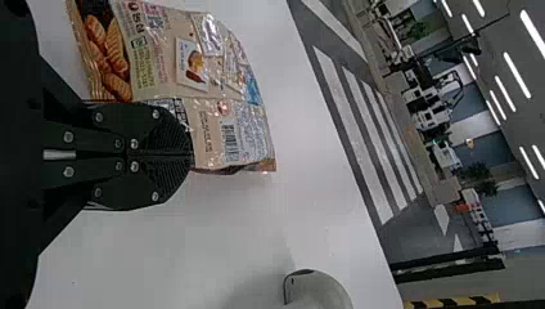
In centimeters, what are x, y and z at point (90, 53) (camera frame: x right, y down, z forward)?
(-15.3, -8.2, 22.7)

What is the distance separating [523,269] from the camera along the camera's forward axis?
2.057 m

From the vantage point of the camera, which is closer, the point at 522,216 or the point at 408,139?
the point at 408,139

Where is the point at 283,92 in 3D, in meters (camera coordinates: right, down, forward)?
(0.012, -0.111, 0.507)

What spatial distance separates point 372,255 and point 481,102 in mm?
14956

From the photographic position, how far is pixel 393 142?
524.2 centimetres

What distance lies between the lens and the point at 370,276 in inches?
19.81

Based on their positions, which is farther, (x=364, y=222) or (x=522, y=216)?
(x=522, y=216)

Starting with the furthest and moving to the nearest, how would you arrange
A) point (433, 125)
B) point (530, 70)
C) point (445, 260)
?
point (433, 125) > point (530, 70) > point (445, 260)

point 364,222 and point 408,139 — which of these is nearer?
point 364,222

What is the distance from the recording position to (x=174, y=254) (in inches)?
9.02

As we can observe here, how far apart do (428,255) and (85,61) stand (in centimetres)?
485.1

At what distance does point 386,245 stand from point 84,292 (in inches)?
120.19

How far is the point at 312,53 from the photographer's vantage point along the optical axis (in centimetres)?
332.2

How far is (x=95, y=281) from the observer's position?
7.10 inches

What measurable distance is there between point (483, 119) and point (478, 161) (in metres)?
1.889

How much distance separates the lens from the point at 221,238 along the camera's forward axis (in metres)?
0.273

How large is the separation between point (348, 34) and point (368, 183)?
3872mm

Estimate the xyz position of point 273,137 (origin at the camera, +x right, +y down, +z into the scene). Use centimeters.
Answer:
(-0.6, -2.4, 42.2)

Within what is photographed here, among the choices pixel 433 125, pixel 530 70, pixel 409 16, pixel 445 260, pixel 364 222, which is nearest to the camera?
pixel 364 222

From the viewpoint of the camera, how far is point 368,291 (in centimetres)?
47.2

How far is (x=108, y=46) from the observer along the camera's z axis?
0.748ft

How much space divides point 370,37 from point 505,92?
15.071 ft
